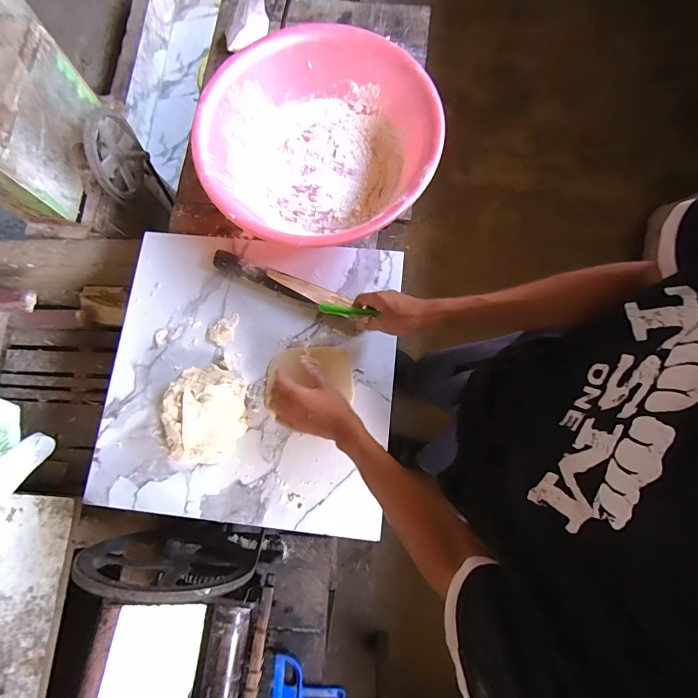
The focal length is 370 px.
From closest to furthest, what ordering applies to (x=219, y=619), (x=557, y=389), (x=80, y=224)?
(x=557, y=389), (x=219, y=619), (x=80, y=224)

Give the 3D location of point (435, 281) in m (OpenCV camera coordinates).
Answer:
(0.384, -0.303, 1.662)

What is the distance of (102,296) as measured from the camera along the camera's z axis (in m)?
1.060

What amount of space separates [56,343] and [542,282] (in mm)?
1244

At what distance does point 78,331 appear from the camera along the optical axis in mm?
1066

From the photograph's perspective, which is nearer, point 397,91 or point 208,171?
point 208,171

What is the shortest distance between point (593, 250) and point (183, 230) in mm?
1708

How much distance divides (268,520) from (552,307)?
20.30 inches

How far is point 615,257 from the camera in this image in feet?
5.375

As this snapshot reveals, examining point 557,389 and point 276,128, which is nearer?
point 557,389

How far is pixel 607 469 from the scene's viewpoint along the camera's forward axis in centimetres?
27.5

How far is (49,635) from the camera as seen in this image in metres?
0.761

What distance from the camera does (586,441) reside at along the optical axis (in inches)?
12.52

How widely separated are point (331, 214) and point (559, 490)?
1.932 feet

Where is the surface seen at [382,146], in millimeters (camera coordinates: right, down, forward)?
(66, -401, 737)

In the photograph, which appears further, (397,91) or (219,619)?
(397,91)

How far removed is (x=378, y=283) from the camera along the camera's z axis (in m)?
0.682

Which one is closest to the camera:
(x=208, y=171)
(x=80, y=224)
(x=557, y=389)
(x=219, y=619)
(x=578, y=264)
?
(x=557, y=389)

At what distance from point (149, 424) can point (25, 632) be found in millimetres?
572

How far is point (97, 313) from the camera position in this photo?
1048 mm

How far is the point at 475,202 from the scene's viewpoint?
68.43 inches

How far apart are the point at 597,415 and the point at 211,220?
2.279 feet

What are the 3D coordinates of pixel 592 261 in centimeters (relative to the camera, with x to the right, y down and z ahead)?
(107.7, -38.9, 164.7)
